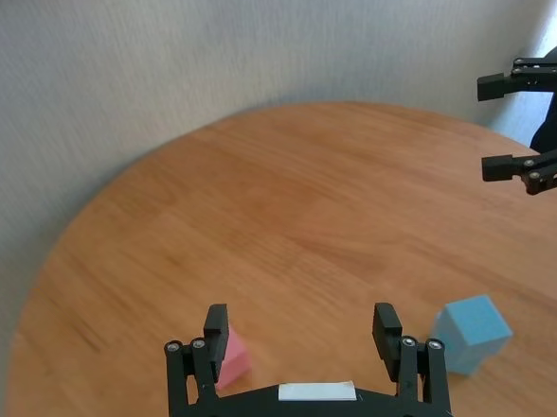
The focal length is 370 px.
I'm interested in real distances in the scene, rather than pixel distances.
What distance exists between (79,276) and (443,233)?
1.215 feet

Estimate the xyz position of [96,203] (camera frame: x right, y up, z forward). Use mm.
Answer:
(-223, 6, 452)

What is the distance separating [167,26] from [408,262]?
391 millimetres

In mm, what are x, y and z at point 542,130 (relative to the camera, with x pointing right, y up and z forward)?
(778, 229, 1092)

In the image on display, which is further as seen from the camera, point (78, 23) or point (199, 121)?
point (199, 121)

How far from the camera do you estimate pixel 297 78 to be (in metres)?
0.62

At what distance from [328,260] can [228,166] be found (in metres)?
0.20

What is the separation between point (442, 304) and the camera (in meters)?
0.32

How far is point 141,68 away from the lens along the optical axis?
46.3 cm

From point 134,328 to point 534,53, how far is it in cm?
132.3

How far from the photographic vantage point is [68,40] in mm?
401

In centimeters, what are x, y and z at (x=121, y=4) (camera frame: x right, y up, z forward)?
(-17.4, 22.7, 41.3)

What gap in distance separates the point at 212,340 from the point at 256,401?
40mm

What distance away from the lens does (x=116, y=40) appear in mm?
430

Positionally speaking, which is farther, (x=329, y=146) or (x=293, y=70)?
(x=293, y=70)

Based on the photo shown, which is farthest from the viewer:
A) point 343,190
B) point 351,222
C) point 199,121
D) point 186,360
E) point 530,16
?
point 530,16

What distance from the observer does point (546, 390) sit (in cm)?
25.9

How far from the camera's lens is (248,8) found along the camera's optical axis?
19.85 inches

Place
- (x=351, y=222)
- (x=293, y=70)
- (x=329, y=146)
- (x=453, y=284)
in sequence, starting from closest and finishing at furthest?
(x=453, y=284) → (x=351, y=222) → (x=329, y=146) → (x=293, y=70)

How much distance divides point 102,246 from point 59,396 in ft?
0.52

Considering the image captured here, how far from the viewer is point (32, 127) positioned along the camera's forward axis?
0.42 m

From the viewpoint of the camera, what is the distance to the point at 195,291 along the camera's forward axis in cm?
34.7

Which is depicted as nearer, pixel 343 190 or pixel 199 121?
pixel 343 190
